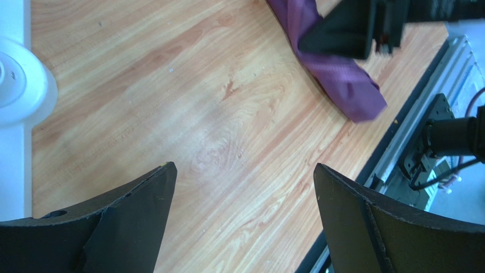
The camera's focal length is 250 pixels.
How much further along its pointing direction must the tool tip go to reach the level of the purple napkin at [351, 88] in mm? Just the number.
157
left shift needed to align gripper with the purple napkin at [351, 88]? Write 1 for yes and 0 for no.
0
